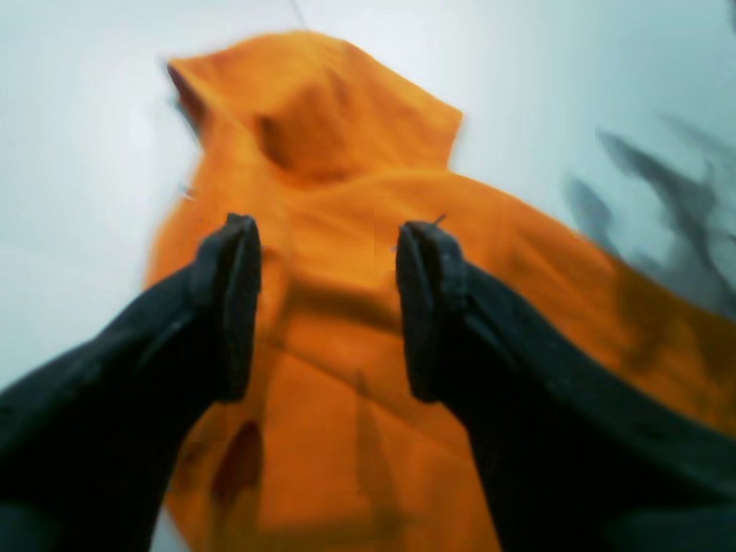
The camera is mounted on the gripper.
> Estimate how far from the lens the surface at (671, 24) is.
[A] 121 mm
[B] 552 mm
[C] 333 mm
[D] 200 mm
[C]
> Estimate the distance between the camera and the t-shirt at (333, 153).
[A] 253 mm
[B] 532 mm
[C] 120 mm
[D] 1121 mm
[A]
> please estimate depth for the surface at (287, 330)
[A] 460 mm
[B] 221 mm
[B]
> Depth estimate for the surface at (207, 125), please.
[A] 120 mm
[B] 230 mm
[B]
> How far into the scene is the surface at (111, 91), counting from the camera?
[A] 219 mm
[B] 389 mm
[A]
